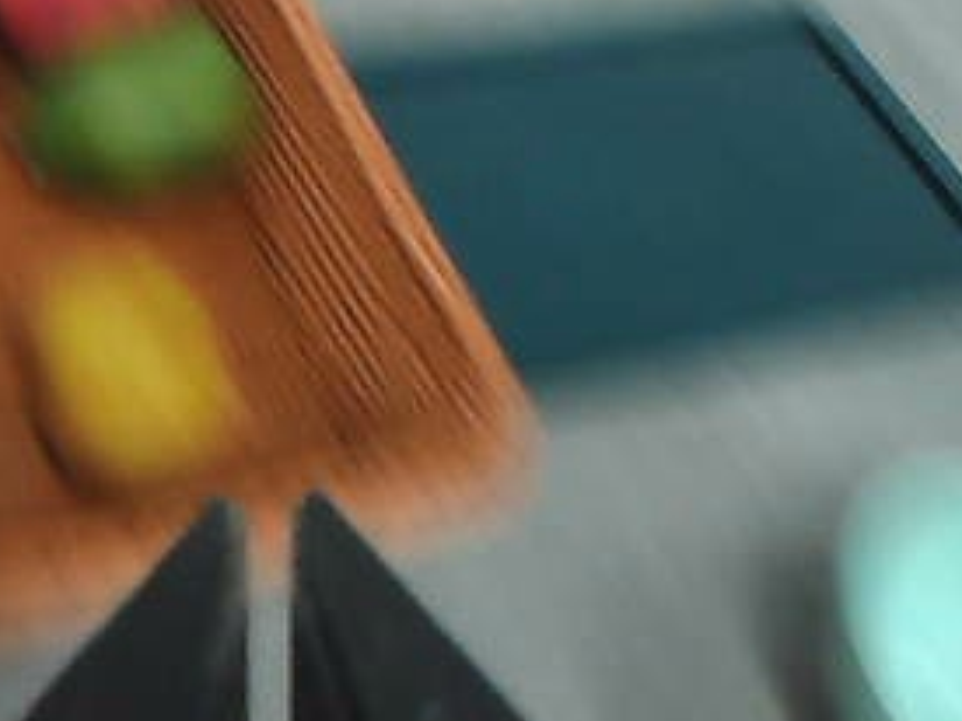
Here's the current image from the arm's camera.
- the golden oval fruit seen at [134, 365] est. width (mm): 52
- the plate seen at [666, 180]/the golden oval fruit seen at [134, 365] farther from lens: plate
